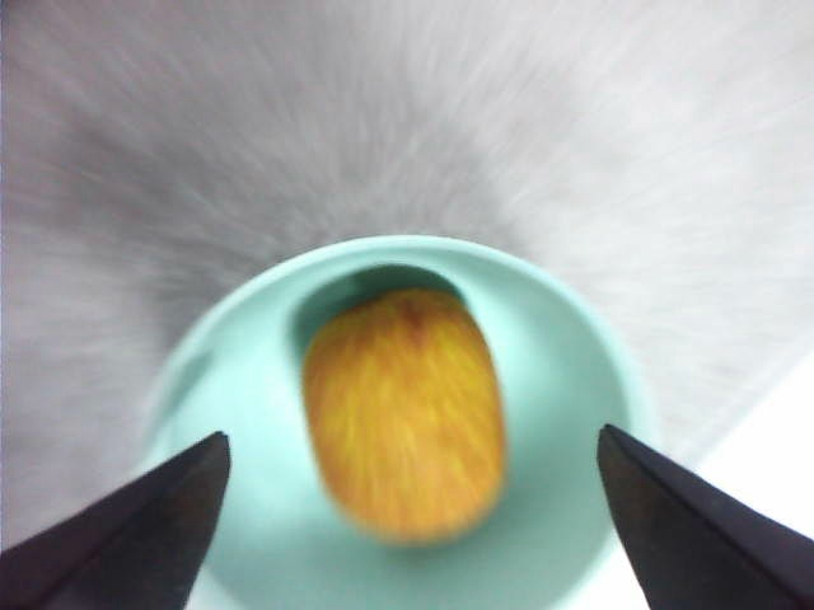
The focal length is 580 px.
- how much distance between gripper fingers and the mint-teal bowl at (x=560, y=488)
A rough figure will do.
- 4 inches
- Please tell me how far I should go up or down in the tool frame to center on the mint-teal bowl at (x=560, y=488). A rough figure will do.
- 2 inches down
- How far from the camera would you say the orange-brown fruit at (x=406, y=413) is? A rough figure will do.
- 6 inches
